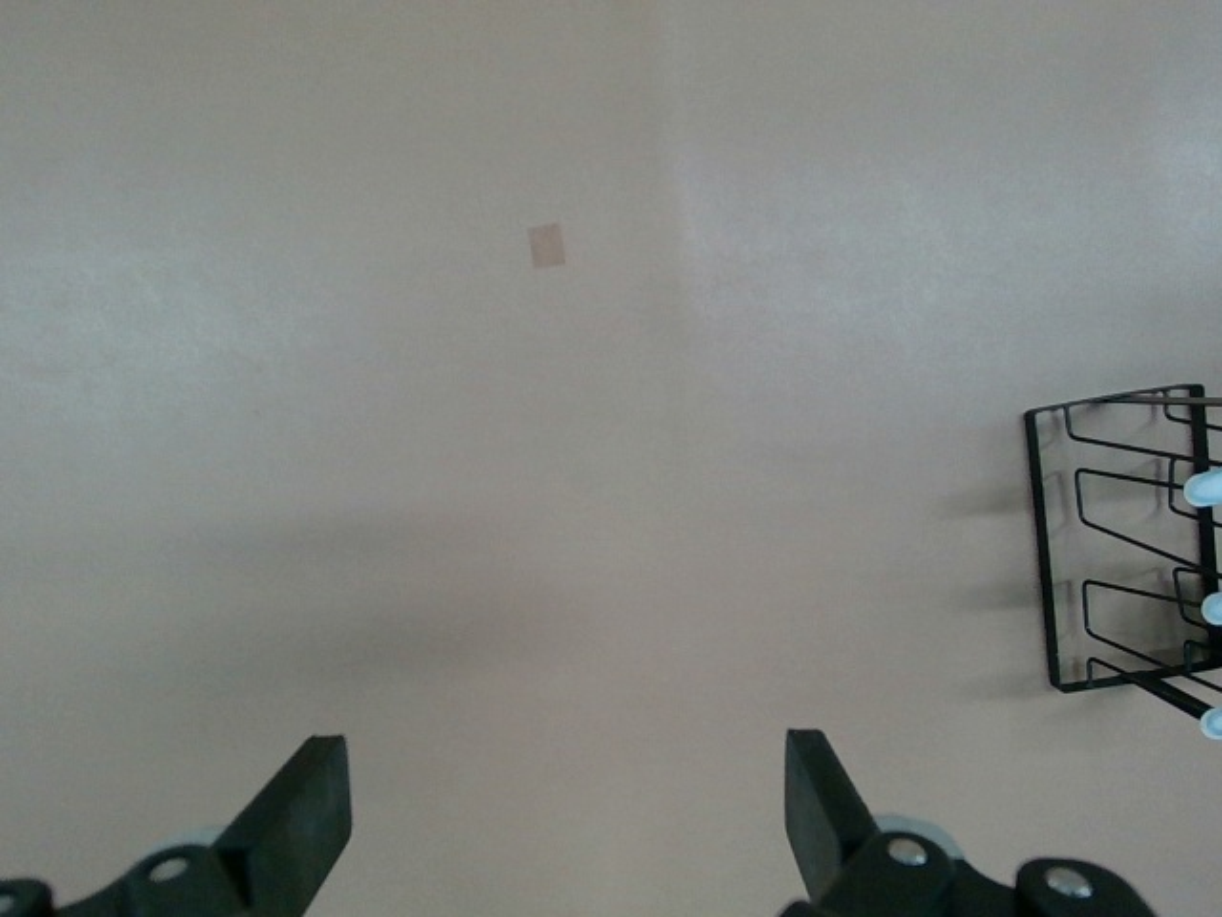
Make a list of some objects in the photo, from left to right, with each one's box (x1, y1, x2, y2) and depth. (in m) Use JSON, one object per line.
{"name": "beige square sticker", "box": [529, 224, 565, 269], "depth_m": 0.545}
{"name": "black metal wire rack", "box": [1023, 384, 1222, 739], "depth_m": 0.577}

